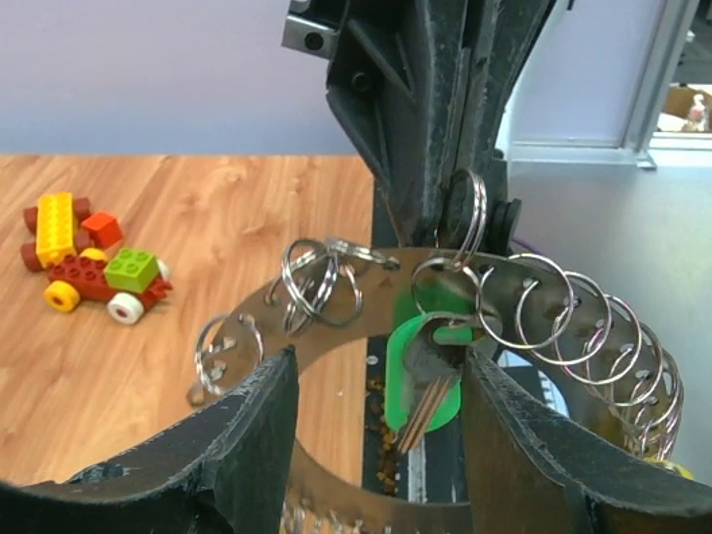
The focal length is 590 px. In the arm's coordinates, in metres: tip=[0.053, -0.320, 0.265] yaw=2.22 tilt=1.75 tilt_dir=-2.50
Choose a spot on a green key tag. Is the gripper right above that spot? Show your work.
Green key tag: at (460, 335)
Where the gripper would land: (379, 362)
Gap right in the picture ≈ 0.020 m
Gap up in the picture ≈ -0.002 m
Picture right, in the arm's axes = (cos(yaw), sin(yaw)) = (cos(2.22), sin(2.22)) = (-0.605, 0.797)
Picture up, in the arm's axes = (-sin(yaw), cos(yaw)) = (-0.797, -0.605)
Move = gap right * picture right + gap up * picture up = 0.020 * (-0.605, 0.797) + (-0.002) * (-0.797, -0.605) = (-0.011, 0.017) m
Goal = tip + move = (0.053, -0.320) + (-0.011, 0.017) = (0.042, -0.303) m
Distance to move = sqrt((-0.011)^2 + 0.017^2) = 0.02025 m
Lined up (within 0.02 m)? 0.02025 >= 0.02, so no
